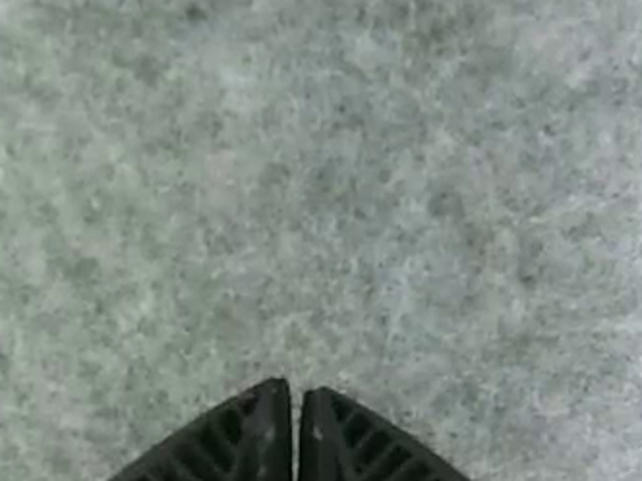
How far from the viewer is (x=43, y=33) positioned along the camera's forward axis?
127 millimetres

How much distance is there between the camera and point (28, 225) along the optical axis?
0.129 m

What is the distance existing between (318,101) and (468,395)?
0.165ft

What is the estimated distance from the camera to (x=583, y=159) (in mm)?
132

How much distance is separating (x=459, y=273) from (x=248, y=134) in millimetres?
38

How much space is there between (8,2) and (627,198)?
0.312 ft

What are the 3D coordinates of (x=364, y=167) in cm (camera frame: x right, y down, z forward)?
(0.7, -1.1, 13.1)

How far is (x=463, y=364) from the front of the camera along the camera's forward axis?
0.133 metres

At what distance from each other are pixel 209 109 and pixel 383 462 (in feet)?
0.186

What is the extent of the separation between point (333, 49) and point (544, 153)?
0.035m

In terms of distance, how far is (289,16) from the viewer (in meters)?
0.129

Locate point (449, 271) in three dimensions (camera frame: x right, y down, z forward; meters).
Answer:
(0.020, 0.005, 0.132)

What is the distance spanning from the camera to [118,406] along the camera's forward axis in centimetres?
13.1

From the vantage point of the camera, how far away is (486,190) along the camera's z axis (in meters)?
0.132

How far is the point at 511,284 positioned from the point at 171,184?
53mm

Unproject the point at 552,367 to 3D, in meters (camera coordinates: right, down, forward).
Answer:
(0.036, 0.020, 0.134)

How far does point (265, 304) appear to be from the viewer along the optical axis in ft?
0.430

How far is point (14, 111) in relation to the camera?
5.03 inches
